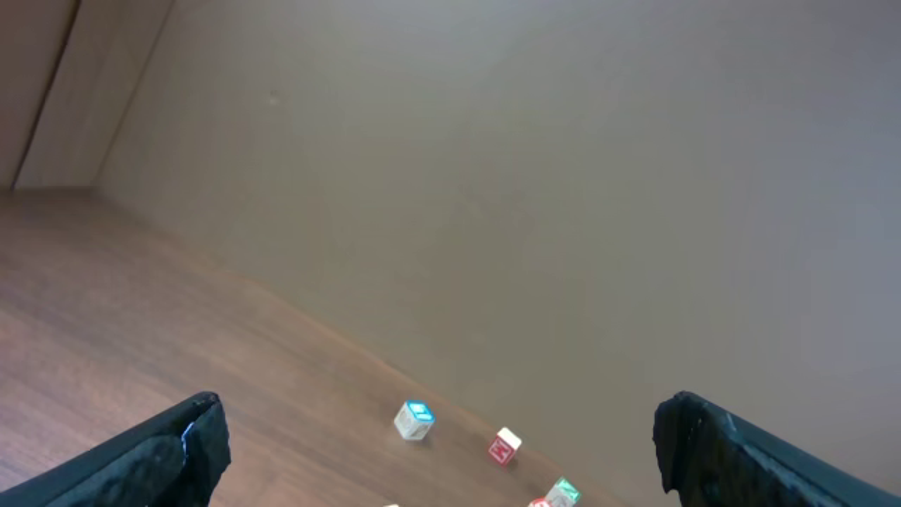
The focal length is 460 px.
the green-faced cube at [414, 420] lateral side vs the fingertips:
left
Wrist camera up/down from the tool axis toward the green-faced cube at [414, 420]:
down
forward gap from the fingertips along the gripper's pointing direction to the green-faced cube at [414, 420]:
310 millimetres
